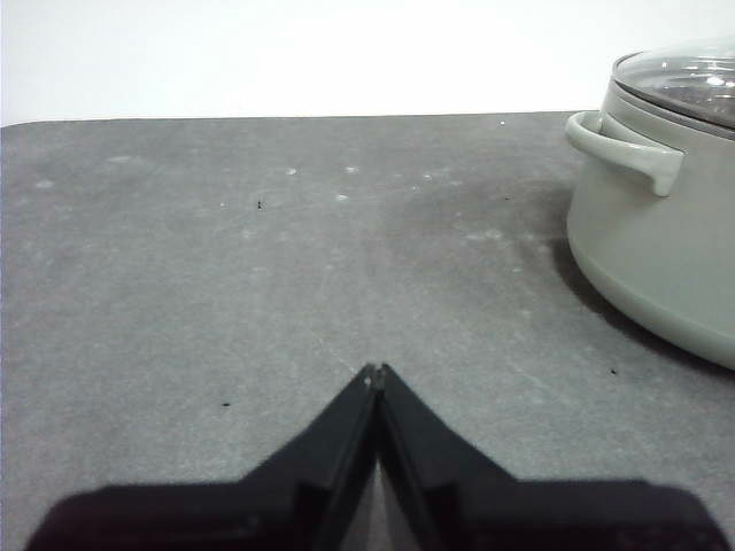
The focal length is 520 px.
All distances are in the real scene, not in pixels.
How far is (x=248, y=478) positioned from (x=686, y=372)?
0.297 metres

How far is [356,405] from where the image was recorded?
105mm

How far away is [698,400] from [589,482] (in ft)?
0.903

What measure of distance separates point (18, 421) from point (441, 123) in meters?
0.578

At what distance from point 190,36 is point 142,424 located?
0.548 metres

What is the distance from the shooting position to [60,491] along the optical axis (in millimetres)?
230

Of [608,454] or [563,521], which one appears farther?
[608,454]

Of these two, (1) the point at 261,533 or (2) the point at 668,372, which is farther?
(2) the point at 668,372

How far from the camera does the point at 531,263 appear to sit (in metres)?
0.398

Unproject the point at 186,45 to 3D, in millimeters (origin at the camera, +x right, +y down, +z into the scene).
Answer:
(-236, -288, 654)

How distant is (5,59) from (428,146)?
1.732 feet

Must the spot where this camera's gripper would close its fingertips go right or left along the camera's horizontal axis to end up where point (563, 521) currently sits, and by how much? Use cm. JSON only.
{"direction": "right", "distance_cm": 1.9}

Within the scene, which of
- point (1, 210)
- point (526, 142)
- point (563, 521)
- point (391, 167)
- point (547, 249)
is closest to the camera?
point (563, 521)

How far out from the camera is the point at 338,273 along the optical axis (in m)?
0.381

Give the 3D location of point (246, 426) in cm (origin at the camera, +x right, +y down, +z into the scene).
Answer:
(-6.5, 7.6, 26.3)

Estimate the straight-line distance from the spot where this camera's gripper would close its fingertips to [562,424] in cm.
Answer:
17.3

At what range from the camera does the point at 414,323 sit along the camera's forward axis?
0.334 m

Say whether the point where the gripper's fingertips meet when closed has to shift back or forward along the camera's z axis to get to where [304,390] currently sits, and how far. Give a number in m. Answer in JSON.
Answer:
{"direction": "forward", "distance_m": 0.150}

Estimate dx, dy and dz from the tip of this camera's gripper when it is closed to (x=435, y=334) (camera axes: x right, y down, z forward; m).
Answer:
(0.037, 0.010, 0.193)

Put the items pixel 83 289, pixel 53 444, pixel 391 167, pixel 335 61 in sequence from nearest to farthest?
pixel 53 444
pixel 83 289
pixel 391 167
pixel 335 61

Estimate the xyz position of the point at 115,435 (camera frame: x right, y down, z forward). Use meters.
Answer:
(-0.128, 0.078, 0.257)

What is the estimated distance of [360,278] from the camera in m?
0.377

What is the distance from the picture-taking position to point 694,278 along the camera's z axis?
272 mm

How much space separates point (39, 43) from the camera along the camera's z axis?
63.2 cm

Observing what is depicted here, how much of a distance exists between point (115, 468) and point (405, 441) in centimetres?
20.5

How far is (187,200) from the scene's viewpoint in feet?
1.571
